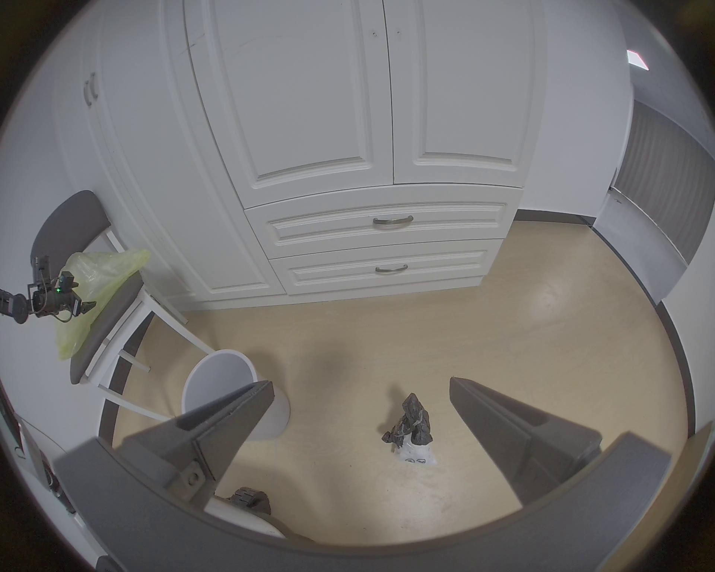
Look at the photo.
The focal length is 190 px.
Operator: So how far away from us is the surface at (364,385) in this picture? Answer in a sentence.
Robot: Relative to the camera, the surface at (364,385) sits at a depth of 55.2cm.
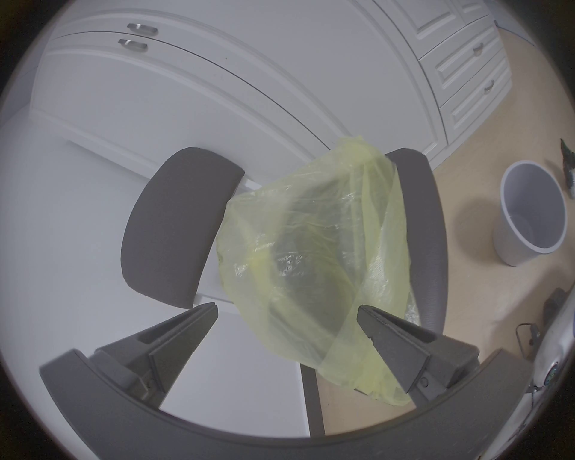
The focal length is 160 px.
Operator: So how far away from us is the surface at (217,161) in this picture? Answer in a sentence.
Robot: Relative to the camera, the surface at (217,161) sits at a depth of 36.7cm.
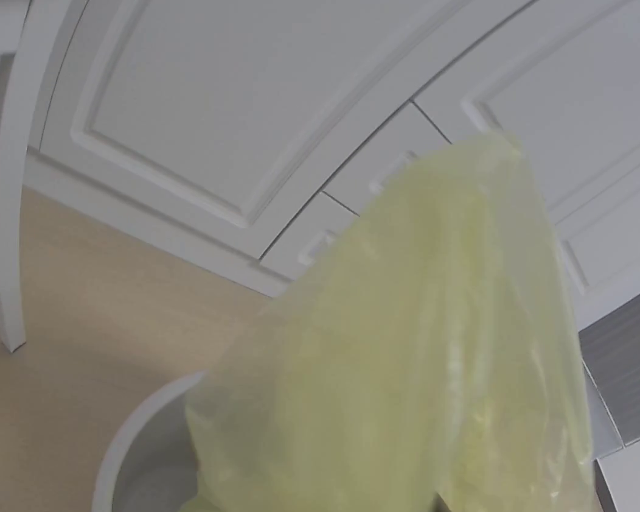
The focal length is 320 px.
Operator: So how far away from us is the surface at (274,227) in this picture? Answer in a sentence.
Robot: Relative to the camera, the surface at (274,227) sits at a depth of 53.6cm.
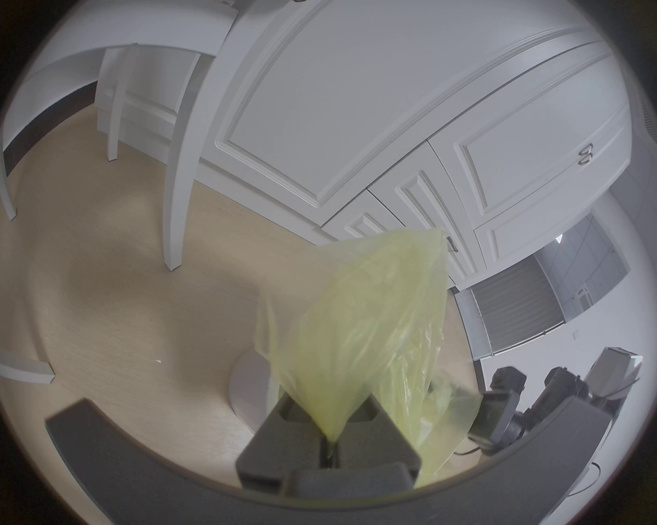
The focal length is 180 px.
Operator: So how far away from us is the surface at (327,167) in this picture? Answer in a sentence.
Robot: Relative to the camera, the surface at (327,167) sits at a depth of 37.9cm.
